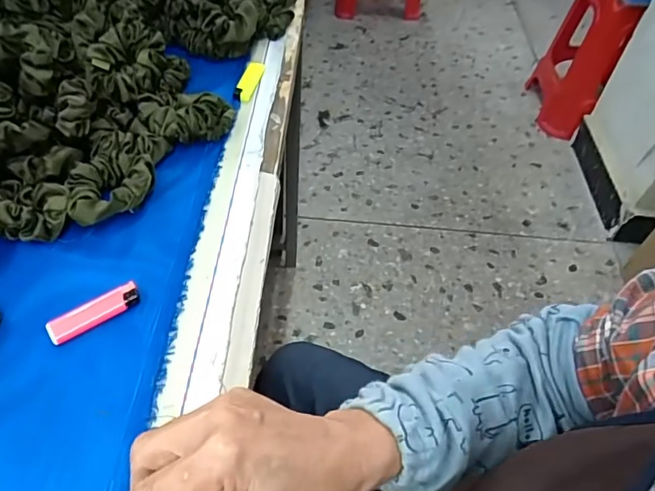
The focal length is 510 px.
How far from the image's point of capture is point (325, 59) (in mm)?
2521

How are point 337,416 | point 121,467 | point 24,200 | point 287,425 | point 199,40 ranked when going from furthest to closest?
point 199,40
point 24,200
point 121,467
point 337,416
point 287,425

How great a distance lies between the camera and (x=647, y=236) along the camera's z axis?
1599 millimetres

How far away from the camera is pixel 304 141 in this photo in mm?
2007

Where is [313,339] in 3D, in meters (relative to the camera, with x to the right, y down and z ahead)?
(-0.038, 0.248, 1.355)

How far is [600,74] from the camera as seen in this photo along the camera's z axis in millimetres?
2101

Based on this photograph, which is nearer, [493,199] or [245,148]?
[245,148]

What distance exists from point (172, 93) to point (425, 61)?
2.216m

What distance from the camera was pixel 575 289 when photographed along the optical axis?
157.8 cm

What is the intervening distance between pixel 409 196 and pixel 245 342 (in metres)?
1.431

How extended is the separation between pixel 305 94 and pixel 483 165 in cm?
80.4

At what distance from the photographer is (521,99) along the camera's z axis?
2.433 m

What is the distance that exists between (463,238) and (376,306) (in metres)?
0.425

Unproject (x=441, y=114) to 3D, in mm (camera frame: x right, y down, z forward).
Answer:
(476, -553, 2209)

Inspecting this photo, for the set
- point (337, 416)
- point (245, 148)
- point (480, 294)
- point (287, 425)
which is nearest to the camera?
point (287, 425)

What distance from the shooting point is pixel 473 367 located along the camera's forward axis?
1.182 feet

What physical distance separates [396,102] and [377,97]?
0.291 feet

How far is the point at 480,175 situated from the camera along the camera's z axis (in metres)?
1.942

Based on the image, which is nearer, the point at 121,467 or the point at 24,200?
the point at 121,467

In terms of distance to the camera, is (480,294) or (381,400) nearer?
(381,400)

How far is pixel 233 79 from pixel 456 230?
3.698 feet

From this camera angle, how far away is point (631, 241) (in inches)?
68.03

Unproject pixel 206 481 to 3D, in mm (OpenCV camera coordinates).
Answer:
(-58, 113, 242)
